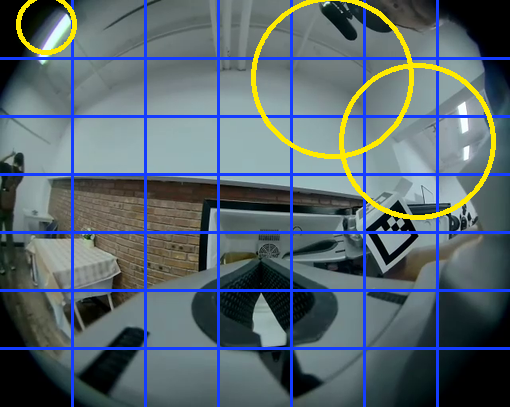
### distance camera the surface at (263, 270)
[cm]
10.0cm

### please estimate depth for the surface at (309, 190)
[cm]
80.9cm

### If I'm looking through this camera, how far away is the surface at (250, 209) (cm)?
28.8cm

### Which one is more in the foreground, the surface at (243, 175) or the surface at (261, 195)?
the surface at (243, 175)

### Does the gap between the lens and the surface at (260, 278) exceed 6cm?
yes

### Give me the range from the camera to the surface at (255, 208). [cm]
28.9cm

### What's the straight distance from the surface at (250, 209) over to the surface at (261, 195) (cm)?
58.4cm

